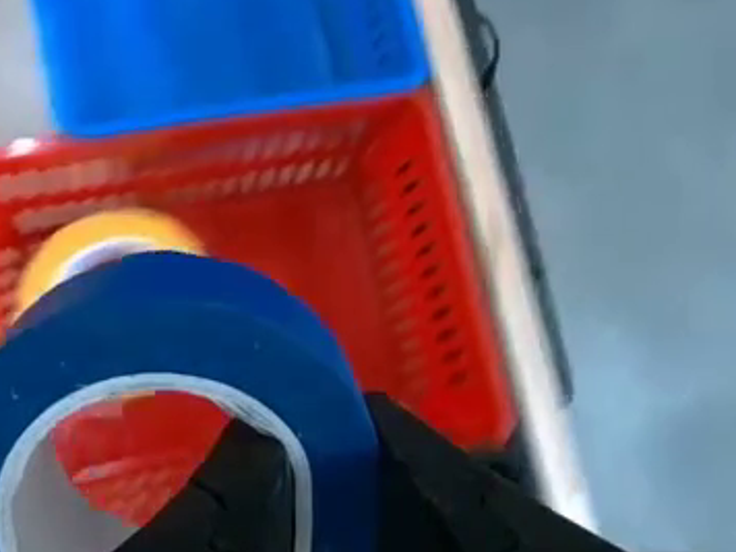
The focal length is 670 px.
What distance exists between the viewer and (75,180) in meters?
0.195

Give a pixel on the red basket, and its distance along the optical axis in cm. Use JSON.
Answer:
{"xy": [408, 242], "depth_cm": 22.8}

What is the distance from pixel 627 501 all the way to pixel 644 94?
75.9cm

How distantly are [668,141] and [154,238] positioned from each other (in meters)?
1.343

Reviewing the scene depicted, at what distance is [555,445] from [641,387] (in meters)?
1.088

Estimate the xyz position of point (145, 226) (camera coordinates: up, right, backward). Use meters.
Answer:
(0.016, -0.072, -0.209)

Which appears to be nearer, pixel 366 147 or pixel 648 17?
pixel 366 147

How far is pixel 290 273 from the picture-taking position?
0.247m

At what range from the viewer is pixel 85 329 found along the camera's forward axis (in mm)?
74

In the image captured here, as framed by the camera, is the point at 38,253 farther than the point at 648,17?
No

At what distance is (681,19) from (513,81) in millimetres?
397

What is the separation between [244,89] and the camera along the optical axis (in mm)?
255

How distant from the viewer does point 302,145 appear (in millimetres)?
220

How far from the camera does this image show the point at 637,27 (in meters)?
1.400

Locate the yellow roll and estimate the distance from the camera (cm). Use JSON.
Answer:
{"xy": [89, 249], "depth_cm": 20.4}

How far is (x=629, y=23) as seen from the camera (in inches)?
54.99

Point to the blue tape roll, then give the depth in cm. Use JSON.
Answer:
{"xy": [145, 418], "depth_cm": 21.9}

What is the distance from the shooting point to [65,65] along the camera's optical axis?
0.605ft

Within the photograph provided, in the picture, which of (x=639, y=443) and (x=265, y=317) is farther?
(x=639, y=443)

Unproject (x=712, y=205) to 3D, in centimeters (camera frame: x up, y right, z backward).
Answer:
(13.0, 64.0, -136.9)
